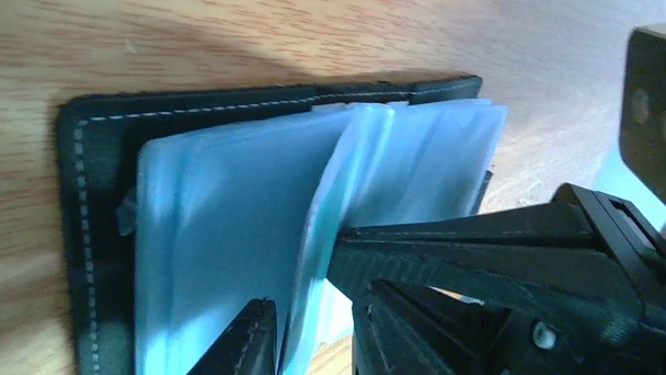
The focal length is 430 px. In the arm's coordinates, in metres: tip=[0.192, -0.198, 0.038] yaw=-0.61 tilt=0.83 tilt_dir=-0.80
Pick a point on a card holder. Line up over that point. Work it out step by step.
Card holder: at (104, 129)
Where the gripper would land: (248, 268)
Gap right in the picture ≈ -0.022 m
Gap up in the picture ≈ 0.046 m
Picture right, in the arm's axes = (cos(yaw), sin(yaw)) = (cos(-0.61), sin(-0.61)) = (0.820, -0.573)
Picture up, in the arm's axes = (-sin(yaw), cos(yaw)) = (0.573, 0.820)
Move = gap right × picture right + gap up × picture up = -0.022 × (0.820, -0.573) + 0.046 × (0.573, 0.820) = (0.008, 0.050) m
New position = tip + move = (0.192, -0.198) + (0.008, 0.050) = (0.200, -0.148) m
Length of the move = √(0.008² + 0.050²) = 0.051 m
Lined up before the move (within 0.02 m)? 0.051 ≥ 0.02, so no
